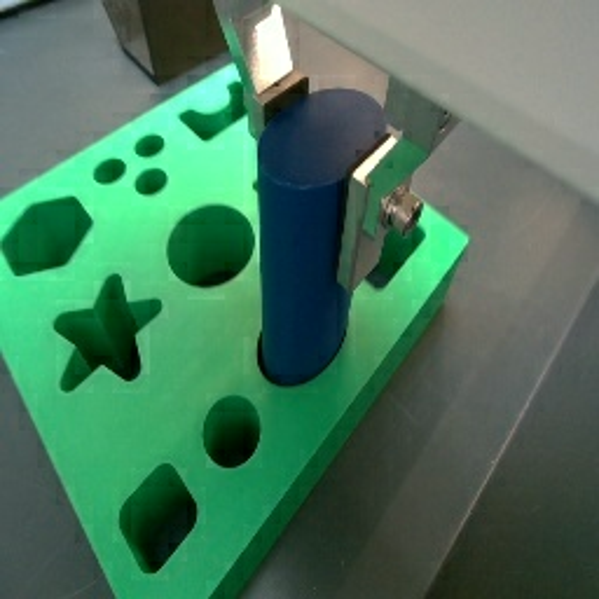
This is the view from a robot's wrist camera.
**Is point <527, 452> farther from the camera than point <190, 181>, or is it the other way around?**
point <190, 181>

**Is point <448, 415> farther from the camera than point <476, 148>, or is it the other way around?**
point <476, 148>

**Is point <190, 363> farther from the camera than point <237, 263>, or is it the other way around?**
point <237, 263>

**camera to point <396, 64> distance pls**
7.1cm

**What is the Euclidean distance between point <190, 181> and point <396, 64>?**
20.2cm

